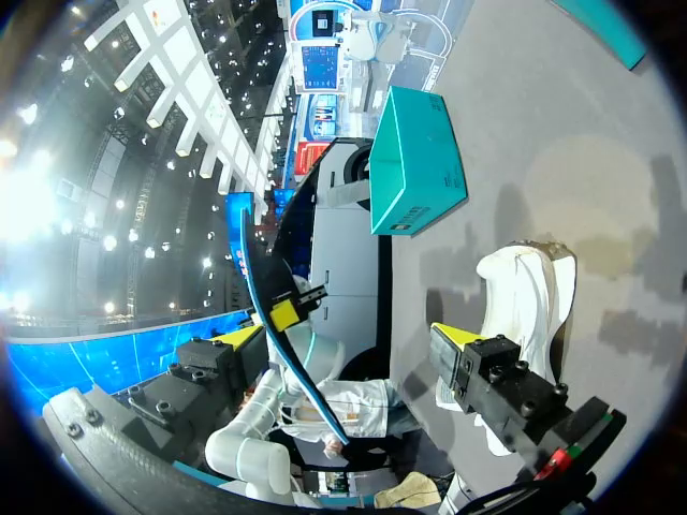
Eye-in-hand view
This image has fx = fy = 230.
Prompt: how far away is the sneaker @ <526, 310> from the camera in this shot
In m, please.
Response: 0.16

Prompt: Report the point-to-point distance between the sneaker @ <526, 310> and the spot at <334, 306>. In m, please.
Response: 2.55

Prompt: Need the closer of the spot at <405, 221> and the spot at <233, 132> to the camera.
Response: spot at <405, 221>

